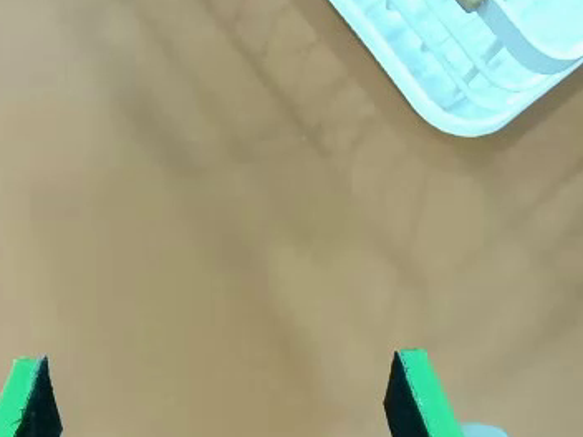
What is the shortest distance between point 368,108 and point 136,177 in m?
0.122

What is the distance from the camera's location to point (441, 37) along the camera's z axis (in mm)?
296

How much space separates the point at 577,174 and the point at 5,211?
0.995 ft

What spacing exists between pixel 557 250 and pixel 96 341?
0.240m

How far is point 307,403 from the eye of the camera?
11.26 inches

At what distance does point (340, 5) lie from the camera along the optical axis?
29.5 centimetres

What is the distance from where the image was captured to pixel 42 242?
0.290 metres

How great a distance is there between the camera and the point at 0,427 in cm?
10.3

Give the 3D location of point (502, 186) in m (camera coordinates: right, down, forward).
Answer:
(0.108, -0.016, 0.295)

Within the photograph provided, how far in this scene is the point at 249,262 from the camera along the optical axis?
11.45 inches

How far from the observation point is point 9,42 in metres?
0.299

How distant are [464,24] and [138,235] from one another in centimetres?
20.1

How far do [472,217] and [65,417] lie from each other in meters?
0.231

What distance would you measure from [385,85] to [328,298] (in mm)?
110

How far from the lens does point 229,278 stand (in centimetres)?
29.0

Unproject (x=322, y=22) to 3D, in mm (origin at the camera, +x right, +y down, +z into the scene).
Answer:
(17, -101, 301)

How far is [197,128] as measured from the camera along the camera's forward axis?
0.296 metres

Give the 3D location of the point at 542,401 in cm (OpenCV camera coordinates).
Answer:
(13.3, 9.5, 28.7)
